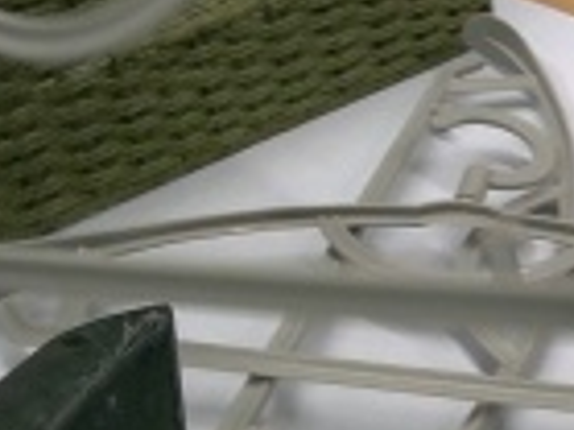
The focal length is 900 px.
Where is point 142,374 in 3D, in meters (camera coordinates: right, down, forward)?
(-0.013, 0.016, 0.091)

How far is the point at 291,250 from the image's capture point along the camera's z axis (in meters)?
0.416

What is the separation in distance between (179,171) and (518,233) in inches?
7.33

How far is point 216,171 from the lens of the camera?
48.6 cm

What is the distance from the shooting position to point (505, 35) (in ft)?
1.667

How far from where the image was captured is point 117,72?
17.72 inches

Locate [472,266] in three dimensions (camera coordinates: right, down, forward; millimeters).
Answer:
(78, 21, 370)

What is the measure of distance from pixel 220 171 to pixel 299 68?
2.77 inches

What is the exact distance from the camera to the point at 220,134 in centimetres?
48.7

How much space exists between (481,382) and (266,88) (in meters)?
0.239

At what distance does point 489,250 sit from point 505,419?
0.309 ft

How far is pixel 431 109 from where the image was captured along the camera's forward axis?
0.481 meters

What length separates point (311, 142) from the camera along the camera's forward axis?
493 millimetres

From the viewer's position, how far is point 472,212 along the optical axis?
1.254 feet

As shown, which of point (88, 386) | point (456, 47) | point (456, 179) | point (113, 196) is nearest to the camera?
point (88, 386)

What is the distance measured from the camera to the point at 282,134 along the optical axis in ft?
1.654

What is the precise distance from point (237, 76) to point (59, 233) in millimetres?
116

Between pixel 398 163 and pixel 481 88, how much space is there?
0.089 m

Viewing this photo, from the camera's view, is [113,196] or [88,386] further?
[113,196]

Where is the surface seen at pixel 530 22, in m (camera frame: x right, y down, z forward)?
(0.156, -0.124, 0.568)

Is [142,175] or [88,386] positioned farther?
[142,175]

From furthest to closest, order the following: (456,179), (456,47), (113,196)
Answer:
(456,47)
(113,196)
(456,179)
